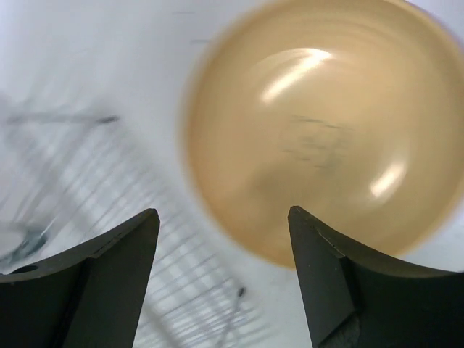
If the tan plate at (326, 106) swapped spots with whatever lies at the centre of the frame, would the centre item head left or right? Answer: right
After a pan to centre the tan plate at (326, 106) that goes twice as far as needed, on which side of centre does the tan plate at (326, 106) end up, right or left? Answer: left
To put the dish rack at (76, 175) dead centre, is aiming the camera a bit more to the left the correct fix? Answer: yes
